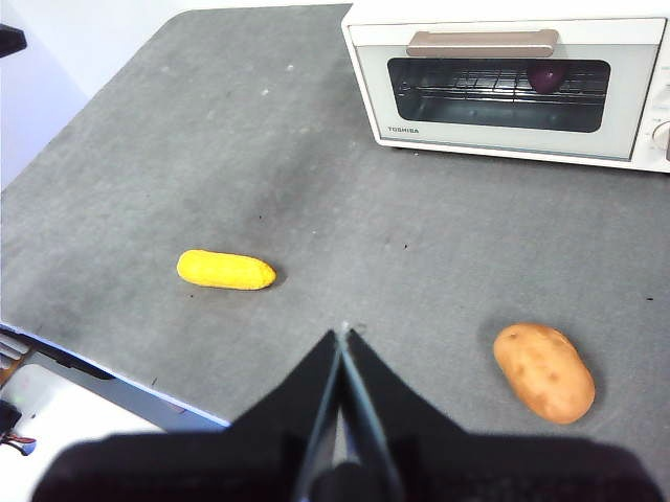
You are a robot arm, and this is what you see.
The camera sees the eggplant seen at (545, 75) at a depth of 46.3 centimeters.
The camera sees the closed oven seen at (510, 85) at a depth of 48.7 centimeters.
The camera's distance to the spot at (71, 150) comes out to 87.5 centimeters.
In this image, the depth of the spot at (391, 26) is roughly 47.6 centimeters.
In camera coordinates, the spot at (165, 387) has a depth of 53.5 centimeters.
The camera is separated from the spot at (107, 325) by 60.9 centimeters.
